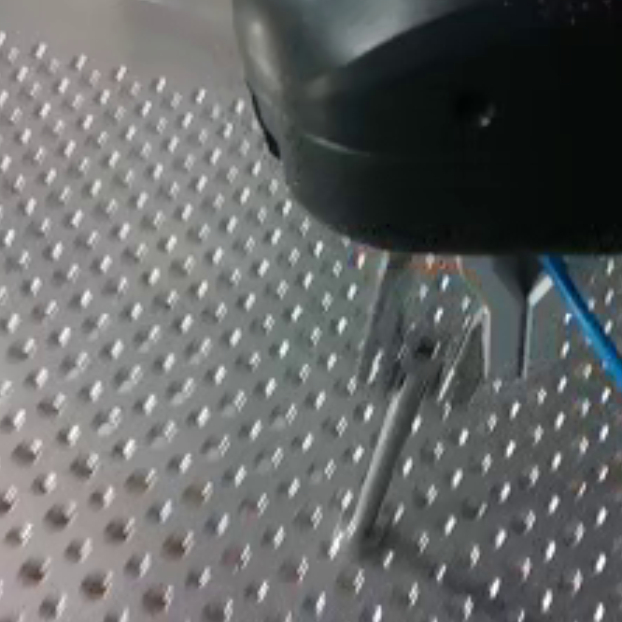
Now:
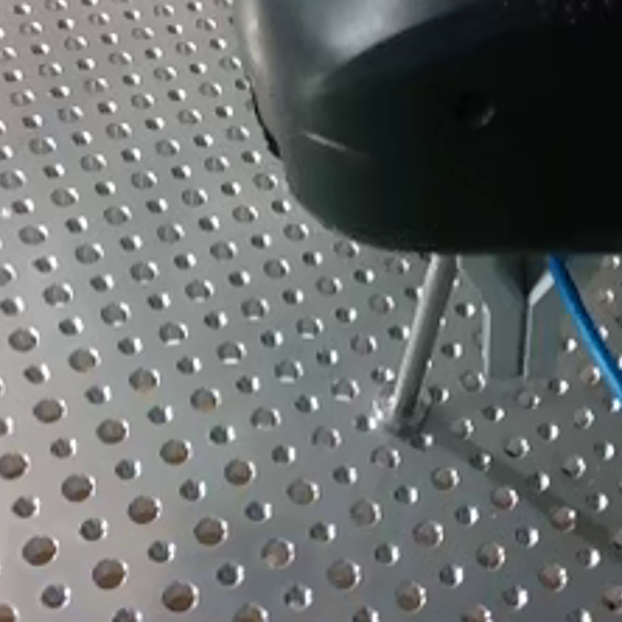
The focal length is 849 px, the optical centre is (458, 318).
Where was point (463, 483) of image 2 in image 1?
[423, 596]
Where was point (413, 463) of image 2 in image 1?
[376, 582]
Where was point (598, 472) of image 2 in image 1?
[540, 574]
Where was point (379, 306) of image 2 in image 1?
[333, 429]
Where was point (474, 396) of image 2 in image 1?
[427, 509]
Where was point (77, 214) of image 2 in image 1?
[42, 366]
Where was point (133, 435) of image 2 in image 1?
[117, 586]
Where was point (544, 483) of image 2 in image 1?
[494, 590]
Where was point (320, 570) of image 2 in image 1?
out of view
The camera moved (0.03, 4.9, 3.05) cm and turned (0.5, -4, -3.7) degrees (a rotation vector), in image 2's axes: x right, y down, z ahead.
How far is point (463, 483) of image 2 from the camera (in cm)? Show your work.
Match in image 1: (423, 596)
Lens distortion: small
Corrected for the turn = (423, 596) rotated by (-0.5, 4, 3.7) degrees = (464, 603)
Parallax in y = 603 - 483 = 120 px
Pixels from centre = 603 - 318 = 285 px
Depth = (focal length * move down - pixels from centre * move ahead) / parallax = (849 * 4.9 - 285 * 3.05) / 120 = (4160.1 - 869.25) / 120 = 3290.85 / 120 = 27.4 cm
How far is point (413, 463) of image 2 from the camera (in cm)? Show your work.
Match in image 1: (376, 582)
Lens distortion: small
Corrected for the turn = (376, 582) rotated by (-0.5, 4, 3.7) degrees = (418, 585)
Parallax in y = 585 - 463 = 122 px
Pixels from centre = 585 - 318 = 267 px
Depth = (focal length * move down - pixels from centre * move ahead) / parallax = (849 * 4.9 - 267 * 3.05) / 122 = (4160.1 - 814.35) / 122 = 3345.75 / 122 = 27.4 cm
